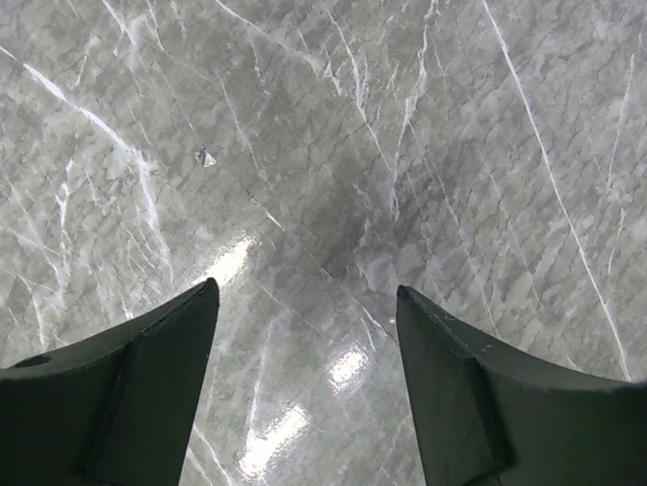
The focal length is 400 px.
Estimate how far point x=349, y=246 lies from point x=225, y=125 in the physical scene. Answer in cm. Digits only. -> 11.2
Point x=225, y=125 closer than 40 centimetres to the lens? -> yes
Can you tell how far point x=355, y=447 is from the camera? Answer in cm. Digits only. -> 26.4
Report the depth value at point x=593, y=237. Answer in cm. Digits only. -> 27.1
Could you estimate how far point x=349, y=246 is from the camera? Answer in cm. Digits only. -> 26.1
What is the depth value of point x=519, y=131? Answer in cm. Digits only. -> 26.6
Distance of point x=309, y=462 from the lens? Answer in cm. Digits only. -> 26.2
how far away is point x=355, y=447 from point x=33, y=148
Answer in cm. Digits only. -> 28.4
